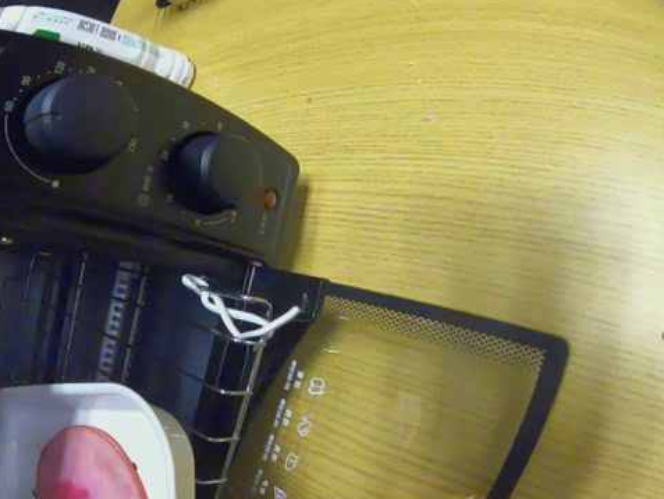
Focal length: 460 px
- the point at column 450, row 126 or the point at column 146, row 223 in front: the point at column 146, row 223
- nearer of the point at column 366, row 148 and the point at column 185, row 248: the point at column 185, row 248
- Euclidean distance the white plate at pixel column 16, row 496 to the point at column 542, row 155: 317 mm
